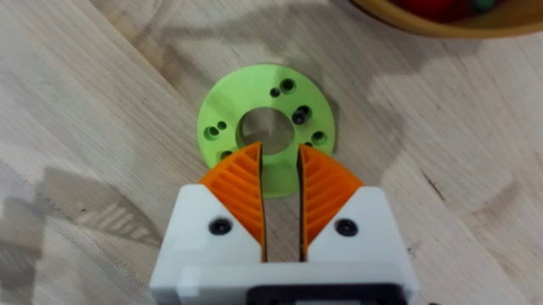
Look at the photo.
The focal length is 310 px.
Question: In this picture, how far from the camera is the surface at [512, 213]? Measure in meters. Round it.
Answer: 0.23 m

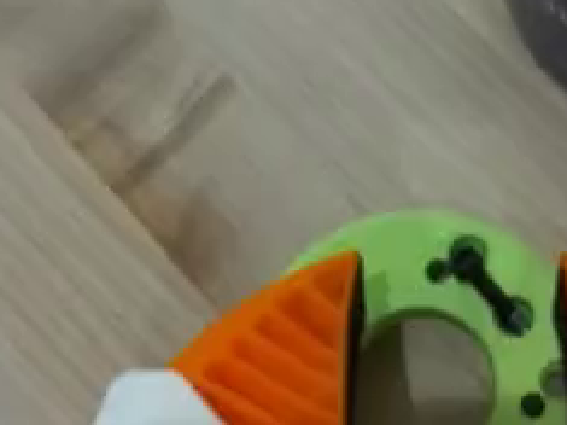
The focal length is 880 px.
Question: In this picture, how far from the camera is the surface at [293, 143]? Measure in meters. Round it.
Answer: 0.25 m

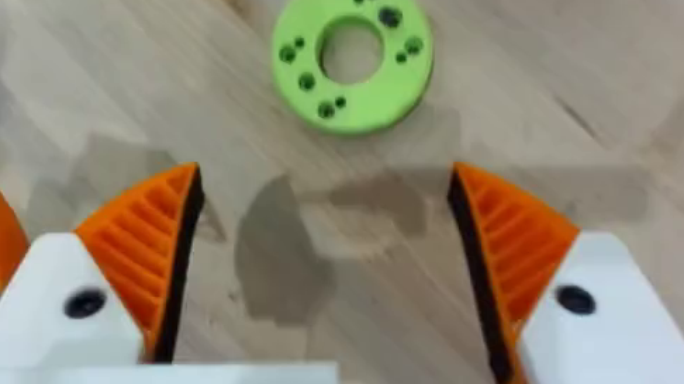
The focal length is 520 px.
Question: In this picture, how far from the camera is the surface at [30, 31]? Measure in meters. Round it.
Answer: 0.31 m

